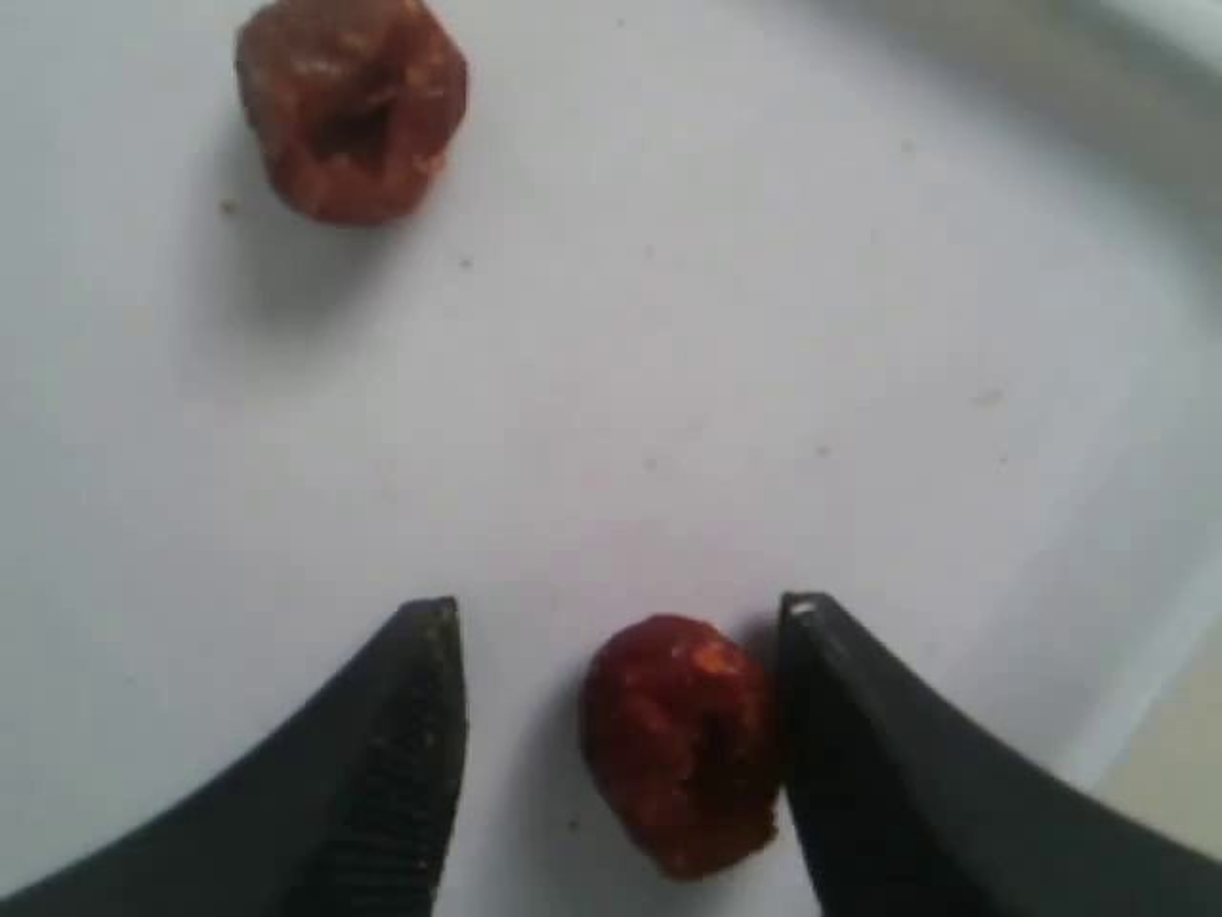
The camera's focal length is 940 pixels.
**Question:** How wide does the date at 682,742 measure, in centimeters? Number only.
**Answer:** 2.4

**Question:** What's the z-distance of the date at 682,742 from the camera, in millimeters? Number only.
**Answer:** 107

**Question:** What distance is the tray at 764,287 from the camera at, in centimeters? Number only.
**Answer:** 11.7

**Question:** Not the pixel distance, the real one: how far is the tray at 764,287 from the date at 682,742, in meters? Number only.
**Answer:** 0.055

